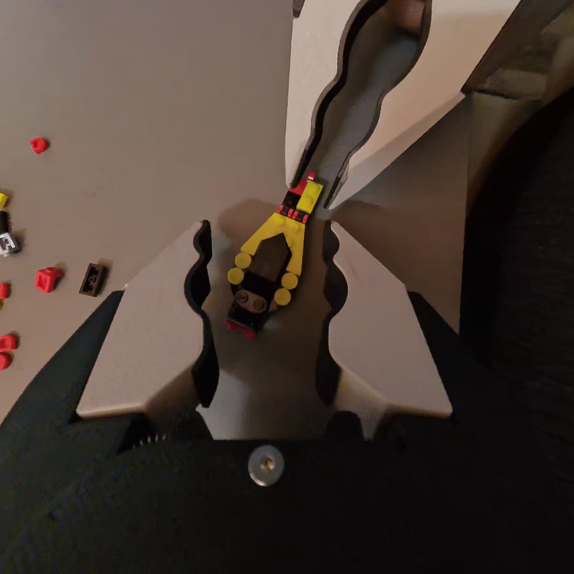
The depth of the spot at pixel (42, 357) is 0.15m.
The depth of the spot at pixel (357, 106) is 0.17m.
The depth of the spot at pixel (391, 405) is 0.07m.
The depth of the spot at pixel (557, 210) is 0.13m.
